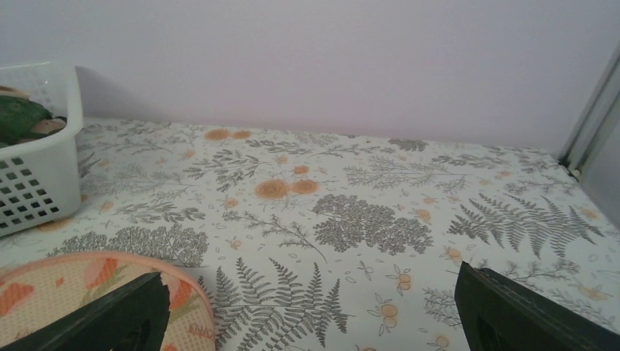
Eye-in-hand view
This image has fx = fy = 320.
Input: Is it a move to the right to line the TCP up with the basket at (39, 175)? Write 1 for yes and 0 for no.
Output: 0
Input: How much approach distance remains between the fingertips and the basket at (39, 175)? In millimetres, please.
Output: Approximately 186 millimetres.
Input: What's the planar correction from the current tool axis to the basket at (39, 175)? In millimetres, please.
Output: 262 millimetres left, then 51 millimetres down.
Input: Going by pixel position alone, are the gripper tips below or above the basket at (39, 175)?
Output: Below.
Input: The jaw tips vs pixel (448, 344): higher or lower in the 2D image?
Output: Higher.
